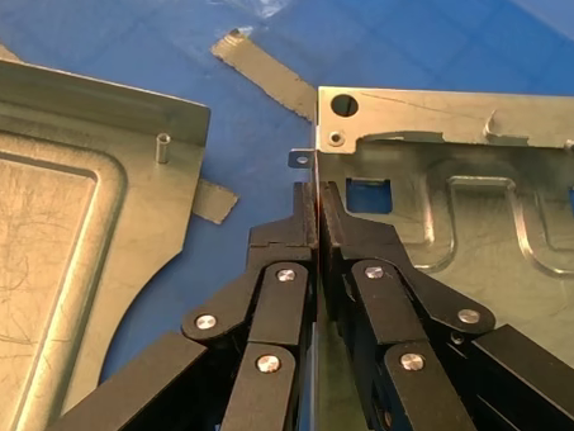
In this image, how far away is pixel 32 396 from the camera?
0.432 feet

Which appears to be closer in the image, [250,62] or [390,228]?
[390,228]

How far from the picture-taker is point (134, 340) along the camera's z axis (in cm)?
14.4

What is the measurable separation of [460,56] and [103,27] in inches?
5.06

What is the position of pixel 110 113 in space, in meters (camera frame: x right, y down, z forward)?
(-0.051, -0.030, 0.160)

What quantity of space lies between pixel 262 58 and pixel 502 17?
0.343 ft

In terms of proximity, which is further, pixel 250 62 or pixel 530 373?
pixel 250 62

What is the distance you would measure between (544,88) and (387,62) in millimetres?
63

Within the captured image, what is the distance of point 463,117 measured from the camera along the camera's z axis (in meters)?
0.165

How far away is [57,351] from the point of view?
13.7 cm

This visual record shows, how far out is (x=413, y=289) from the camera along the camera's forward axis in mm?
110

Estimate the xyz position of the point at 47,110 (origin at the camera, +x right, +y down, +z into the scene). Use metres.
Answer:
(-0.070, -0.031, 0.161)

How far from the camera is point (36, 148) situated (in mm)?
157

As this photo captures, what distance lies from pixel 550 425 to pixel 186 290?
9.7 centimetres

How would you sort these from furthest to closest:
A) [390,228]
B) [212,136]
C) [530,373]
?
[212,136] > [390,228] > [530,373]

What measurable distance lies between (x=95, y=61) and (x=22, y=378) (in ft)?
0.313

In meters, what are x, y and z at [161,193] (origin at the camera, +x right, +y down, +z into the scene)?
(-0.036, -0.006, 0.159)

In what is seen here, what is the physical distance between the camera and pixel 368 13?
0.675ft

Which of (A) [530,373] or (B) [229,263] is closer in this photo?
(A) [530,373]

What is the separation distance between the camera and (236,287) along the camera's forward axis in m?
0.113

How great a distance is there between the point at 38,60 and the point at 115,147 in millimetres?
38

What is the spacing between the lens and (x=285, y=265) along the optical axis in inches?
4.74

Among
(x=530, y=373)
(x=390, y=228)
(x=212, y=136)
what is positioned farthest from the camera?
(x=212, y=136)
